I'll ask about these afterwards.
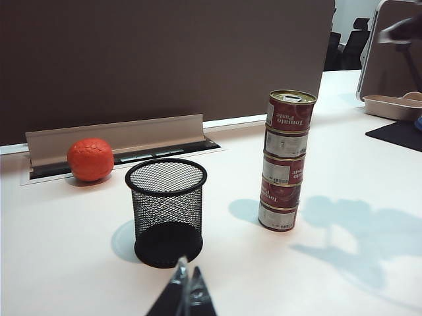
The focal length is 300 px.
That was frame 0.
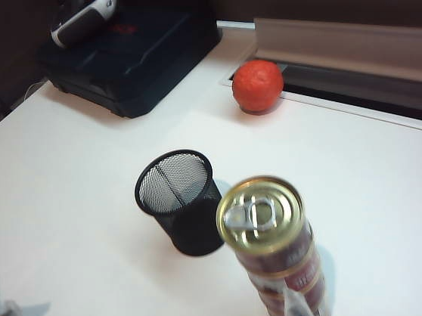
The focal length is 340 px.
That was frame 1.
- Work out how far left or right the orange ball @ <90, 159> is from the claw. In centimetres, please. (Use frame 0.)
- 19.6 cm left
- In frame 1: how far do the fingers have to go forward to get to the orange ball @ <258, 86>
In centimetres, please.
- ~42.3 cm
